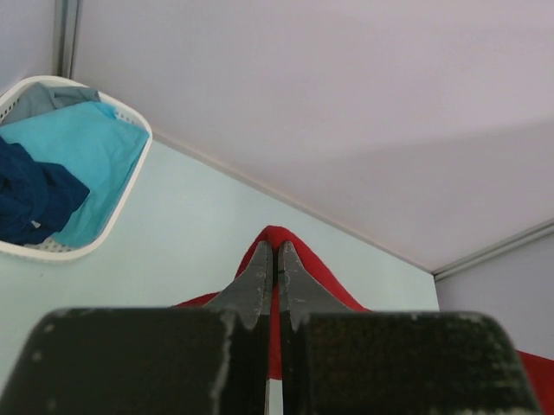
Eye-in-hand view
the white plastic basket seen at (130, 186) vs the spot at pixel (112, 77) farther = The spot at pixel (112, 77)
